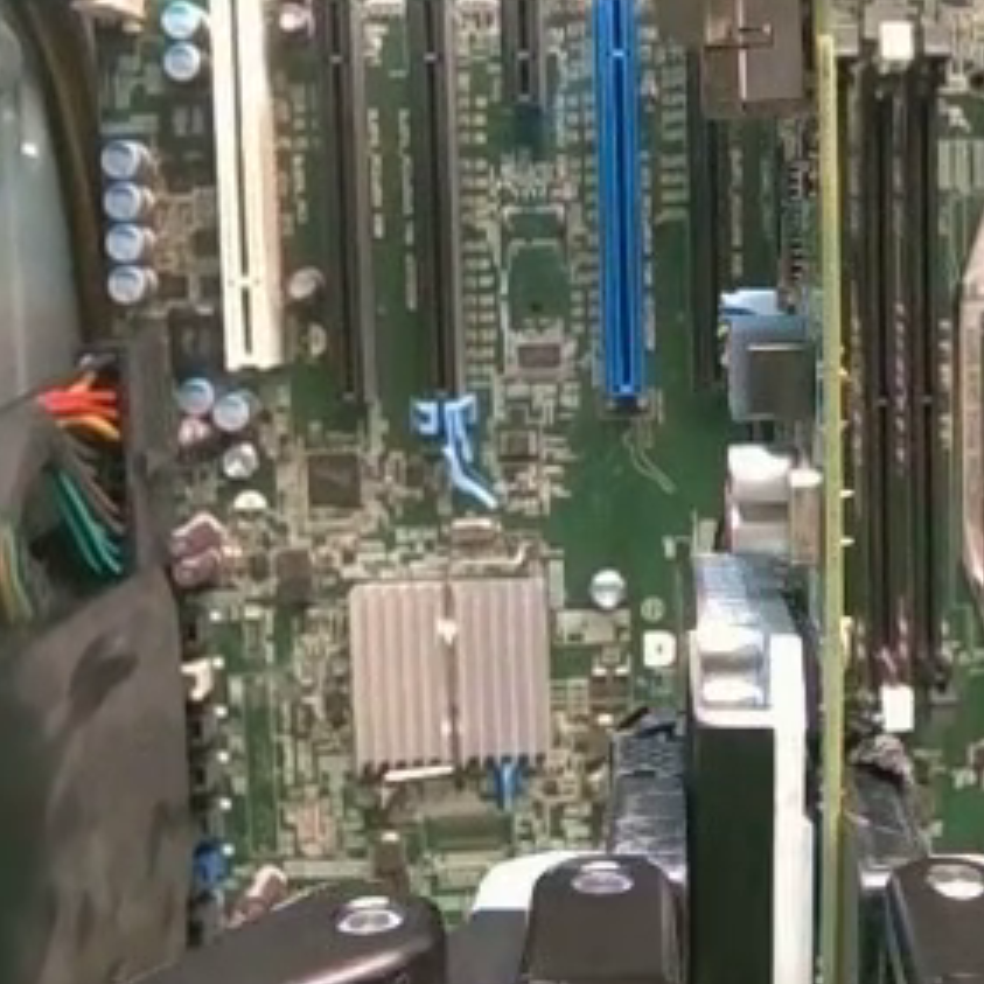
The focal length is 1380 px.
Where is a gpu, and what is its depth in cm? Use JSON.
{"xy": [751, 796], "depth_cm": 12.6}
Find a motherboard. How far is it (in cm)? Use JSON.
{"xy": [520, 442], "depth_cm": 31.4}
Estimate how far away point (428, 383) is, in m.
0.314
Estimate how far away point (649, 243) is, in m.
0.313
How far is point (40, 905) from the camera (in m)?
0.222
